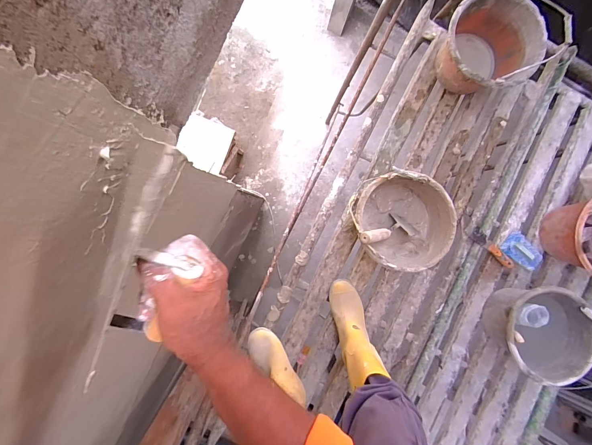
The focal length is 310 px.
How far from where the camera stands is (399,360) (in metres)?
1.042

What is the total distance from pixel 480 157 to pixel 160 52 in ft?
3.585

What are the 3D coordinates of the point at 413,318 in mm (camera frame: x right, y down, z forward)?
(397, 321, 1034)

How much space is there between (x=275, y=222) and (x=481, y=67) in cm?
202.2

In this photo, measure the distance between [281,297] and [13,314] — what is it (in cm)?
80.0

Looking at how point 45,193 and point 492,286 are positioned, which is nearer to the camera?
point 45,193

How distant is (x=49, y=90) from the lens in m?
0.180

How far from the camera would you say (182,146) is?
2123mm

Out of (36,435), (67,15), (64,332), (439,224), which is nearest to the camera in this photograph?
(67,15)

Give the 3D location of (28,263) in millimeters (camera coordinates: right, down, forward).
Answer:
(-193, 29, 234)

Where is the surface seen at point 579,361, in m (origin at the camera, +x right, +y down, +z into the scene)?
(0.834, 0.407, 0.885)

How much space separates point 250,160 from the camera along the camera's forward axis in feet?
9.271

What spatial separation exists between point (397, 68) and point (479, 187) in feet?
1.644

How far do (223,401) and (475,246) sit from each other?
3.366 ft

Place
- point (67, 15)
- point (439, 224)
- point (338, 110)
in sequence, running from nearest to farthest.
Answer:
point (67, 15)
point (439, 224)
point (338, 110)

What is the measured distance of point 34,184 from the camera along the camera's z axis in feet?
0.669

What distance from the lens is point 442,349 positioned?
1047 millimetres

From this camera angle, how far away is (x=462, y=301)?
104.5 centimetres

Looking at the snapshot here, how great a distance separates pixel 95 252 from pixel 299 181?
8.431 ft

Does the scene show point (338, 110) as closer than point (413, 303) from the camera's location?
No

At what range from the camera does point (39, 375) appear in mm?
334

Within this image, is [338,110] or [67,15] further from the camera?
[338,110]

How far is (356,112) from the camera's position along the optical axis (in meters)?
2.430
